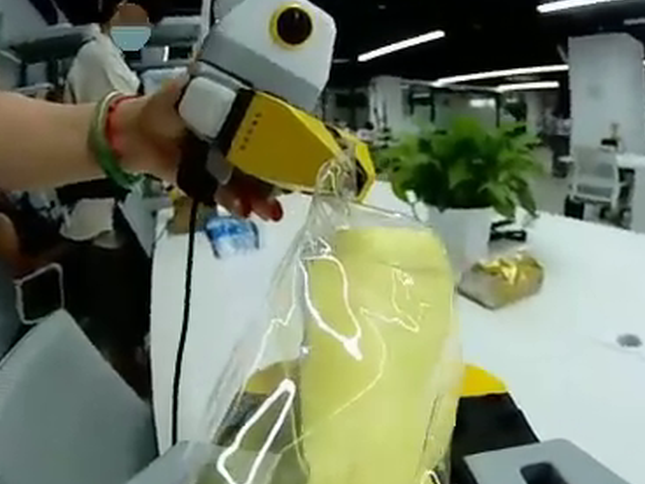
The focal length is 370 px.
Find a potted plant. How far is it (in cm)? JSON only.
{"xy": [467, 170], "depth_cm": 71.5}
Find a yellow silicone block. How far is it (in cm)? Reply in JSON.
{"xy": [381, 363], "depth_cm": 7.4}
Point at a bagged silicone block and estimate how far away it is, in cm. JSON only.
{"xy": [319, 481], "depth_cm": 5.5}
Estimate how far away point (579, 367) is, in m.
0.398
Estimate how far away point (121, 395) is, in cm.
30.5
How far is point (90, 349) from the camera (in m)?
0.297
